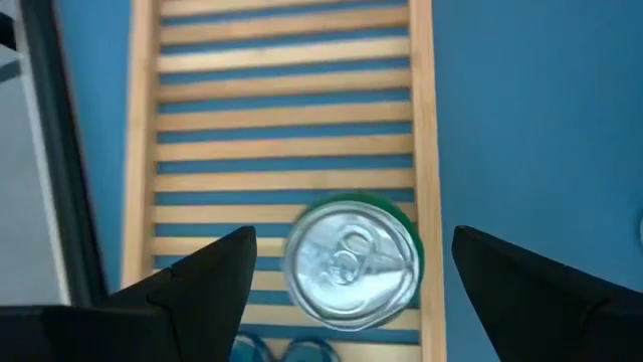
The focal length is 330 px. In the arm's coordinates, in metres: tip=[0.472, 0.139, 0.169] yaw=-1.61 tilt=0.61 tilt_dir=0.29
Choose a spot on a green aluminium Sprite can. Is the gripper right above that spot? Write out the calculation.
Green aluminium Sprite can: pixel (354, 259)
Going straight down, the gripper lands at: (365, 245)
Offset right in the picture ~ -0.006 m
Offset up in the picture ~ -0.005 m
Picture right, in the arm's axes = (cos(yaw), sin(yaw)) = (cos(-1.61), sin(-1.61)) = (-0.039, -0.999)
Picture up, in the arm's axes = (-sin(yaw), cos(yaw)) = (0.999, -0.039)
Move = offset right * picture right + offset up * picture up = -0.006 * (-0.039, -0.999) + (-0.005) * (0.999, -0.039) = (-0.005, 0.006) m
New position = tip + move = (0.472, 0.139) + (-0.005, 0.006) = (0.467, 0.145) m
Distance to move = sqrt((-0.005)**2 + 0.006**2) = 0.008 m
Lined up (within 0.02 m)? 0.008 < 0.02, so yes
